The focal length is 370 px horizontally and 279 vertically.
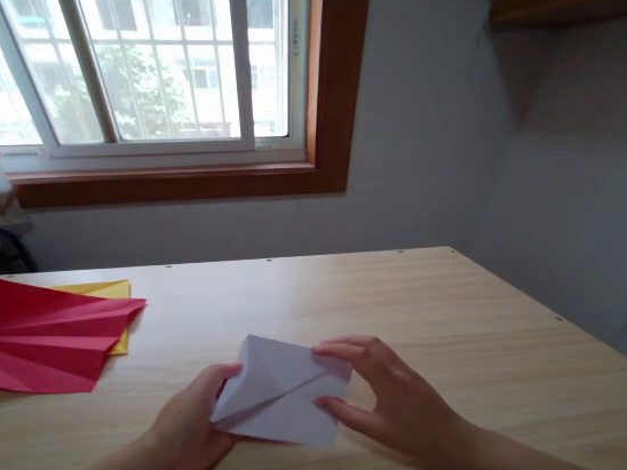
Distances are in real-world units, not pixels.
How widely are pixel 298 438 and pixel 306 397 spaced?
0.150ft

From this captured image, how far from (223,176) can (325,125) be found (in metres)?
0.34

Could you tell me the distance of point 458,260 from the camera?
664mm

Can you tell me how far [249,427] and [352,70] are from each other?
42.58 inches

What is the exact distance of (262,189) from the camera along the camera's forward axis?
1.17m

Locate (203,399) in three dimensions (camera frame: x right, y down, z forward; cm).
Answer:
(-8.6, 17.1, 25.8)

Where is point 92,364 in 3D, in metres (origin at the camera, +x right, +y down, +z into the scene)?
(-0.239, 0.186, 0.354)

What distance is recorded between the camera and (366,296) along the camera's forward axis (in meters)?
0.54

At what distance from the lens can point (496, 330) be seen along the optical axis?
0.47 m

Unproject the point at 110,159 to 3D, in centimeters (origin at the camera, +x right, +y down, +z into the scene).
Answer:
(-56.4, -27.4, 102.1)

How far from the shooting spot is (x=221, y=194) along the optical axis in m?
1.17

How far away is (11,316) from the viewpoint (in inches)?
16.51

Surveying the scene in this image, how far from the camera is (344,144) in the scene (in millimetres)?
1127

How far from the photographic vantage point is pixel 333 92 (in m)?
1.05

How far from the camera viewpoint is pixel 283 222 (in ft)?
4.12

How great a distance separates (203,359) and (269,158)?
0.90m

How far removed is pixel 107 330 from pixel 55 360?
0.07 meters
